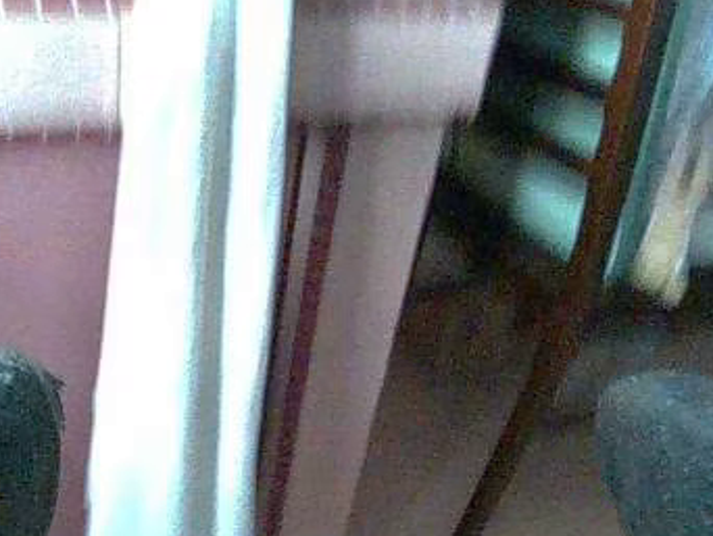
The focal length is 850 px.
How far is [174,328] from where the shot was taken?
54.2cm

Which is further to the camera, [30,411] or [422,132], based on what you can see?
[422,132]

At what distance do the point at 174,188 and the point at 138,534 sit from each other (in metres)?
0.289

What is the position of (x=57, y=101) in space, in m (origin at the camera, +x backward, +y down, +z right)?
(-0.480, -0.098, -0.176)

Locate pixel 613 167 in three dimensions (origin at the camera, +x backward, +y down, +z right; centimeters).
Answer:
(-81.7, -9.2, 23.8)

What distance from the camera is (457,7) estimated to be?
60.4 cm

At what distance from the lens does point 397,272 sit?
0.744 metres

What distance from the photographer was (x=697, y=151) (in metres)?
0.903

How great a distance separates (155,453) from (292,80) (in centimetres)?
27.9

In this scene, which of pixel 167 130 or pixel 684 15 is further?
pixel 684 15

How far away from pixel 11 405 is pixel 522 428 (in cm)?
94.5

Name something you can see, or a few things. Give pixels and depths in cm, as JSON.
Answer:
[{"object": "towel", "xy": [184, 274], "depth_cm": 52.6}]

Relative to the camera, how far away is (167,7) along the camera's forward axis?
1.494 ft

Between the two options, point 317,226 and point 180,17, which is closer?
point 180,17

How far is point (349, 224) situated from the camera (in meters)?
0.684

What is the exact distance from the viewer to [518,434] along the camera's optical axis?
3.247ft

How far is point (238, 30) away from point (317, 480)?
1.715 ft

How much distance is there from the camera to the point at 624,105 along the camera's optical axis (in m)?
0.786
